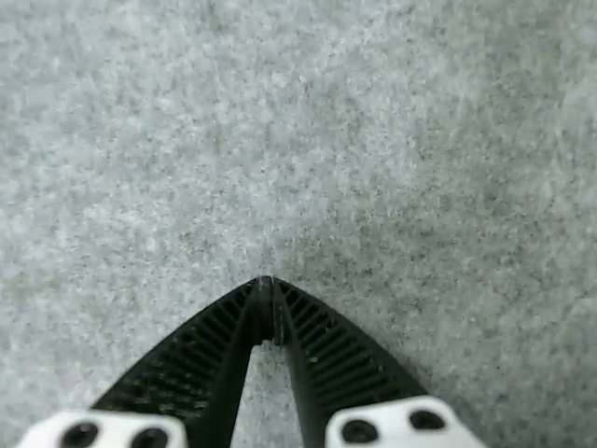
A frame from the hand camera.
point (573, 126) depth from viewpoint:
4.9 inches.
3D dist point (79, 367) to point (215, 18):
4.7 inches.
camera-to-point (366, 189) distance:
5.1 inches.
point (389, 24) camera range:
5.1 inches.
